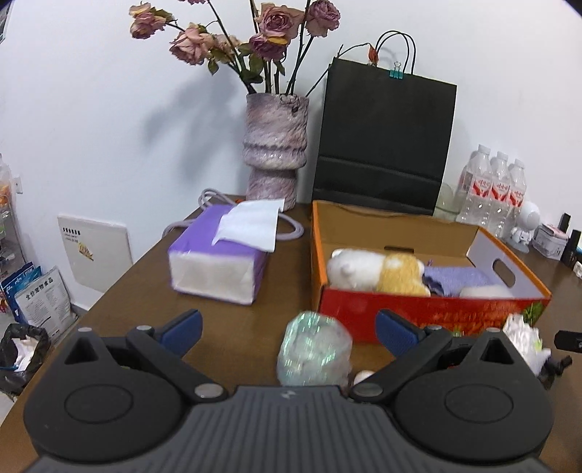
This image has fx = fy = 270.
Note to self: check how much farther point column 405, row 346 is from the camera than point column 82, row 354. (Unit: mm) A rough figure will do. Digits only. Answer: 34
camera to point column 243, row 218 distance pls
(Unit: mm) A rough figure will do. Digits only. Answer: 320
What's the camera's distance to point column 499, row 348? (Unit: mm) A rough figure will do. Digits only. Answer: 69
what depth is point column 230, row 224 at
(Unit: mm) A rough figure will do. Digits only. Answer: 313
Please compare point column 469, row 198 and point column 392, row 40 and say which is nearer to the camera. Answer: point column 392, row 40
